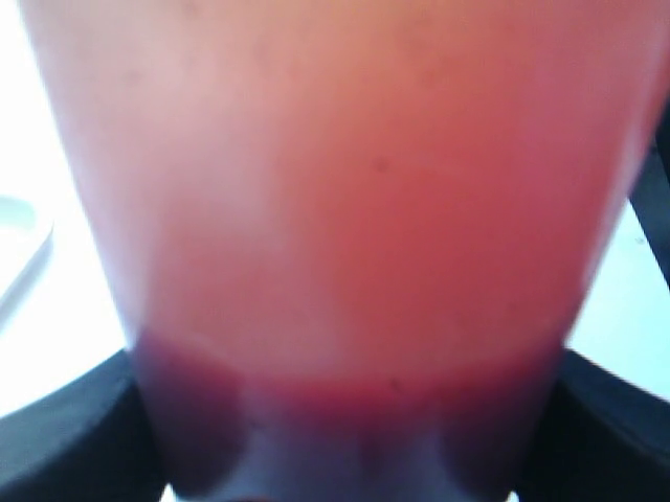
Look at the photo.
The depth of pixel [624, 253] is 26 cm.
Measured point to point, pixel [642, 326] and pixel [49, 187] are 29 cm apart.
The actual distance between pixel [62, 417] and pixel [30, 395] is close to 13 cm.
Out of pixel [642, 326] and pixel [30, 395], closest to the camera is pixel [30, 395].
The photo places pixel [62, 417] at a depth of 7 cm.
Pixel [84, 228] has a depth from the camera of 25 cm.
From where the picture was taken, pixel [75, 296] is about 22 cm away.
The depth of pixel [49, 187] is 27 cm.
